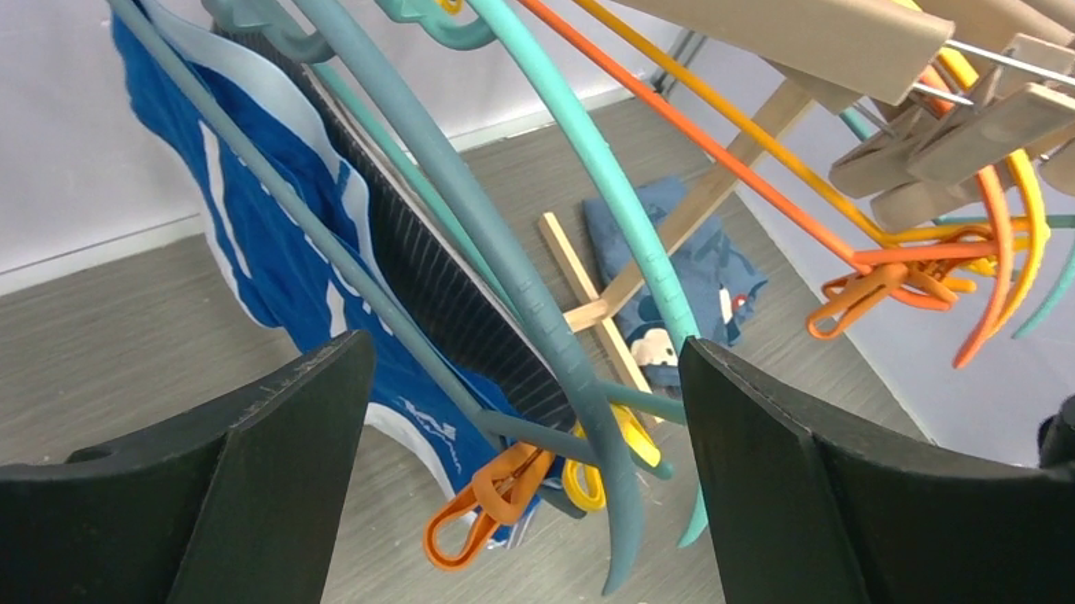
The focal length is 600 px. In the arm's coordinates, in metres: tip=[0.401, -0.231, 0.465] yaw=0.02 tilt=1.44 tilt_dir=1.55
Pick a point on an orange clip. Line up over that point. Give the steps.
Orange clip: pixel (497, 493)
Where the gripper would land: (379, 564)
Offset right in the image ≈ 0.009 m
Offset up in the image ≈ -0.022 m (measured in the arm's xy plane; from this camera angle, the point appears above the landing spot)
Image right, in the arm's axes = (cos(yaw), sin(yaw)) = (cos(0.02), sin(0.02)) = (1.000, 0.020)
Image up, in the arm's axes = (-sin(yaw), cos(yaw)) = (-0.020, 1.000)
Move = offset right * image right + offset up * image up = 0.009 * (1.000, 0.020) + (-0.022) * (-0.020, 1.000) = (0.009, -0.022) m
New position = tip + move = (0.401, -0.231) + (0.009, -0.022) = (0.410, -0.253) m
Distance to move = sqrt(0.009^2 + (-0.022)^2) = 0.024 m
Already lined up (within 0.02 m)? 0.024 >= 0.02, so no
